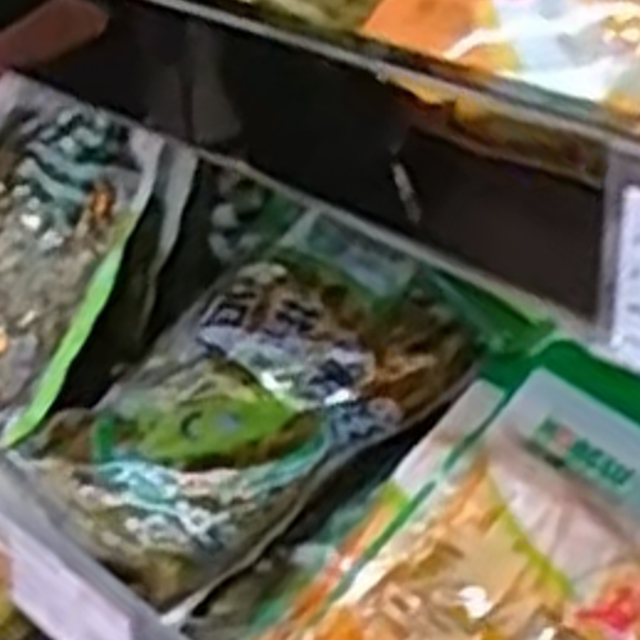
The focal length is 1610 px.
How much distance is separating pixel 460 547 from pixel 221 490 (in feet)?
0.36

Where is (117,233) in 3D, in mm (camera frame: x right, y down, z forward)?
(-92, -39, 726)

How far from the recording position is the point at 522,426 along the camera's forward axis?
0.57 meters

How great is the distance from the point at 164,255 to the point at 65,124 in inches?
3.26

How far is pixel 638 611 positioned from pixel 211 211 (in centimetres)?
31.6

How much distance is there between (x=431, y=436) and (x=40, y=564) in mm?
157

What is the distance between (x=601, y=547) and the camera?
0.53m

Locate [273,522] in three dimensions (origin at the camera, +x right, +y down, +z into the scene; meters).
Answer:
(-0.018, 0.077, 0.609)

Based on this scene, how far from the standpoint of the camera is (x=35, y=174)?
0.76 meters

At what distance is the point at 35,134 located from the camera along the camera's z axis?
30.51 inches

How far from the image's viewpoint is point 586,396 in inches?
22.39

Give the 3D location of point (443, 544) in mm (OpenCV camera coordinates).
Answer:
(42, 77, 551)

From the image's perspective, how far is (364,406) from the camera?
619mm

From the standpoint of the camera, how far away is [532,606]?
0.52 meters

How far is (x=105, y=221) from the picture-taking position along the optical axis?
731 millimetres

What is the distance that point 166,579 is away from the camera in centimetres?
61.3
